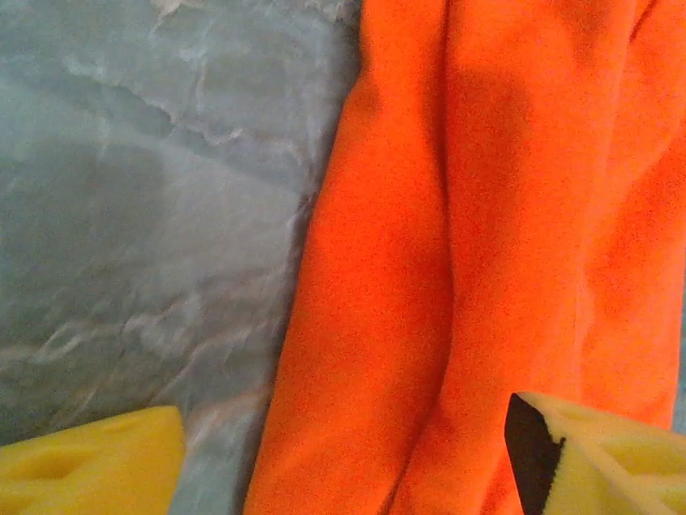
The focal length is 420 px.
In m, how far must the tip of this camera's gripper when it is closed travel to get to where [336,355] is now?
0.017

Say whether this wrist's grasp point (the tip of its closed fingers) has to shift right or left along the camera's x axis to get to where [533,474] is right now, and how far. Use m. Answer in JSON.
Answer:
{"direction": "right", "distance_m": 0.037}

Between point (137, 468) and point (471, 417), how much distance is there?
0.259 feet

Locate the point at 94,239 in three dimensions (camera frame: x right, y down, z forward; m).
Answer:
(-0.048, -0.004, 0.083)

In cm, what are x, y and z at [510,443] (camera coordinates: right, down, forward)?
(3.8, 4.0, 9.1)

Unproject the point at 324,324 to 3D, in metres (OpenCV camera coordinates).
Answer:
(-0.003, 0.016, 0.106)

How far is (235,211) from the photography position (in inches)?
3.78

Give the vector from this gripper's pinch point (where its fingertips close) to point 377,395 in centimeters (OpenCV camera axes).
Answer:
(0.9, 0.1, 1.8)

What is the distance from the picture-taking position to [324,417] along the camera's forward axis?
0.106 metres

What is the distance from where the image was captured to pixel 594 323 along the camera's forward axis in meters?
0.159

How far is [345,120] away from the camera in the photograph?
0.345ft

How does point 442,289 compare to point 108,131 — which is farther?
point 442,289

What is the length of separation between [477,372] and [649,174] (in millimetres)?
116

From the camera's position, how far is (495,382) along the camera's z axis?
0.356 ft

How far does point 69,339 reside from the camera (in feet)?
0.271

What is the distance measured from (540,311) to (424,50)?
0.242ft

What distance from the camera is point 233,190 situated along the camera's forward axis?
0.312 ft

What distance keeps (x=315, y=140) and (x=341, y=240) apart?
26 millimetres

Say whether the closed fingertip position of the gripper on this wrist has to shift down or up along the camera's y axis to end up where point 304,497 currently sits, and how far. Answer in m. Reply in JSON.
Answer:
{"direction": "down", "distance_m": 0.026}

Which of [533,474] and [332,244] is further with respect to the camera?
[332,244]

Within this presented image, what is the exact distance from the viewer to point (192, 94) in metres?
0.088

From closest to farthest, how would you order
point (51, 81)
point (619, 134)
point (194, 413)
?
point (51, 81), point (194, 413), point (619, 134)

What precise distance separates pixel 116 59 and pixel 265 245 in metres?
0.048

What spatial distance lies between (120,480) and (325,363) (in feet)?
0.166

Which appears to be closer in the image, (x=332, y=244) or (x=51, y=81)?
(x=51, y=81)

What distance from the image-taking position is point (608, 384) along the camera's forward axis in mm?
161

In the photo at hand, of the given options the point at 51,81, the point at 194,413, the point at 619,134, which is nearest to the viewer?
the point at 51,81
